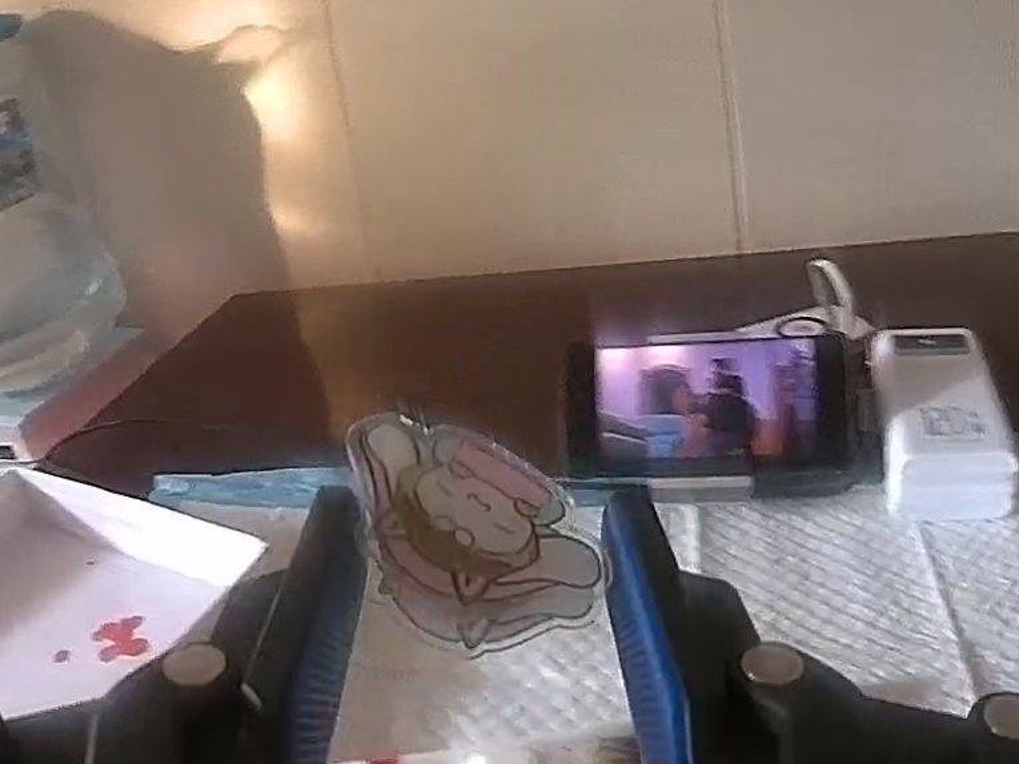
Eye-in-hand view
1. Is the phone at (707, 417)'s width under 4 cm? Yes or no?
No.
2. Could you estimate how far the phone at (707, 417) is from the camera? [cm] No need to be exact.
That's 42 cm.
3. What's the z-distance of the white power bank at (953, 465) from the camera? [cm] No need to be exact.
Depth: 35 cm.
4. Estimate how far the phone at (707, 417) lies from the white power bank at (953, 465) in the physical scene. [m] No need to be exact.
Estimated: 0.13 m.
